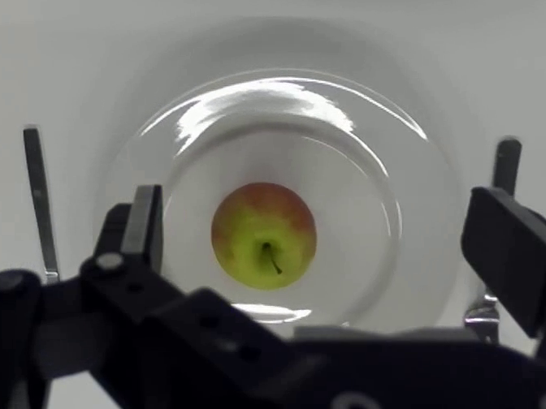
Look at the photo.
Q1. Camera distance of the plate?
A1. 0.398 meters.

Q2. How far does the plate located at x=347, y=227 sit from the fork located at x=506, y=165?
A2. 0.118 meters.

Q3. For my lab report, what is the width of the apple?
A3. 0.064 meters.

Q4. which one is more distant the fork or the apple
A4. The fork.

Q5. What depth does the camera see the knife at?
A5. 0.406 meters.

